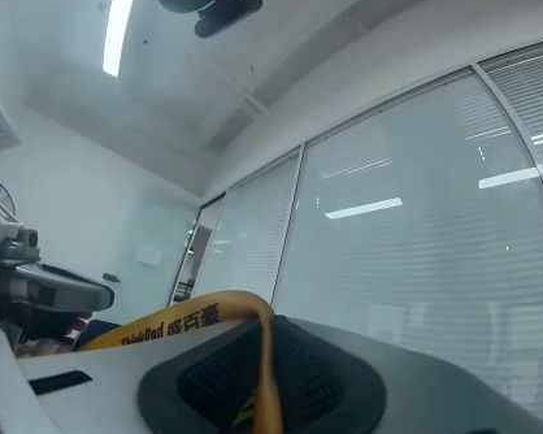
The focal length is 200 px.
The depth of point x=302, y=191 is 1.13m.
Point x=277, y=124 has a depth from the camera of 1.87m.
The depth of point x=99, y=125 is 2.04m.
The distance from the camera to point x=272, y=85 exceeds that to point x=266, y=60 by 0.43m.
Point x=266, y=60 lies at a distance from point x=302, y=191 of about 1.55m.
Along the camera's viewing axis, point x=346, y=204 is 0.84m out.
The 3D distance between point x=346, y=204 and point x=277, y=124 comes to 1.37m.
